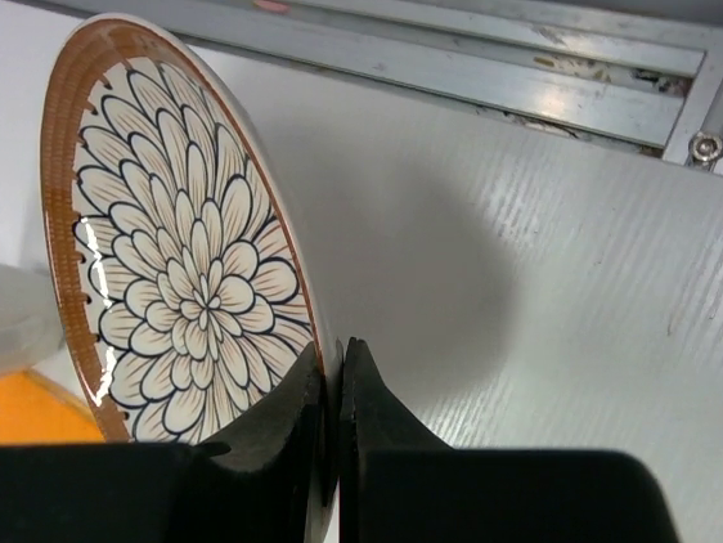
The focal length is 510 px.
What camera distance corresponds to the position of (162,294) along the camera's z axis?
22.1 cm

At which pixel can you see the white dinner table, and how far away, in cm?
[560, 309], 21.0 cm

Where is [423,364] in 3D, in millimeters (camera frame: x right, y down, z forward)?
(29, 44, 237)

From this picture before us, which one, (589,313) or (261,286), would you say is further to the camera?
(589,313)

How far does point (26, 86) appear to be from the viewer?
0.353 m

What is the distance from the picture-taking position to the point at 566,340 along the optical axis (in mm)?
210

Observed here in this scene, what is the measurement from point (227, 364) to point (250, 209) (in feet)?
0.217

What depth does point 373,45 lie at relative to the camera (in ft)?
0.780

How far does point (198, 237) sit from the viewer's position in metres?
0.196

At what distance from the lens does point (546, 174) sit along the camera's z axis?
0.688 ft

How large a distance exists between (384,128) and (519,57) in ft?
0.212

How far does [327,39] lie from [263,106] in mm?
47

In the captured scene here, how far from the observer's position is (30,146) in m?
0.355

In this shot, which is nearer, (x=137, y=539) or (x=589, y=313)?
(x=137, y=539)

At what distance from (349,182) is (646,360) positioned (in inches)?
5.88

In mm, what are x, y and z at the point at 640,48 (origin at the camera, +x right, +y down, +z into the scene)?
(106, -85, 195)

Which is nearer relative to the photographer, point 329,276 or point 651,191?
point 651,191

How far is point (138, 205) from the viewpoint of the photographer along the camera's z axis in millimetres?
214
